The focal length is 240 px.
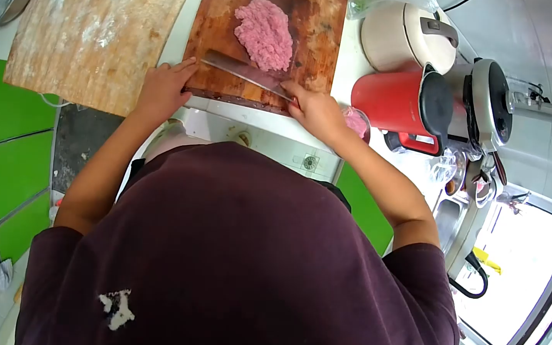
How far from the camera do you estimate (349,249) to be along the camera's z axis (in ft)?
0.611

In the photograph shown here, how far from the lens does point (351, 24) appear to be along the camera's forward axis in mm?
508

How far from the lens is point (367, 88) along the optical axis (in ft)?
1.791

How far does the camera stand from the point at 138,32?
362mm

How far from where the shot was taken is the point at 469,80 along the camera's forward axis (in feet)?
1.401

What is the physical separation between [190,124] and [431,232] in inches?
45.91

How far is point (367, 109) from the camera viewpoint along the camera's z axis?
56.6 cm

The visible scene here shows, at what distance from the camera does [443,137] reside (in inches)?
15.76

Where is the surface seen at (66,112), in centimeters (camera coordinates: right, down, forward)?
(-106.1, -29.2, 81.7)

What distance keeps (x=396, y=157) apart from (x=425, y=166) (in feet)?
0.513

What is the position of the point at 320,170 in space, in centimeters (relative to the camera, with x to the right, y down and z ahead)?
(26.7, -0.9, 141.5)

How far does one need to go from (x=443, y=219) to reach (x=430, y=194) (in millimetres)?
387

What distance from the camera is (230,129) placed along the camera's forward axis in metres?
1.217

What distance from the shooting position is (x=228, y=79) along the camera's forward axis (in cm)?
44.6

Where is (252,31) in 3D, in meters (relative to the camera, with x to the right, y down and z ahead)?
(-0.044, -0.276, 0.403)

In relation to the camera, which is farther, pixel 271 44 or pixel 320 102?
pixel 271 44

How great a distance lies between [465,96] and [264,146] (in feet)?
3.273

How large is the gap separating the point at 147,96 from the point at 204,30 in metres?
0.198

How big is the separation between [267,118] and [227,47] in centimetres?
18.2
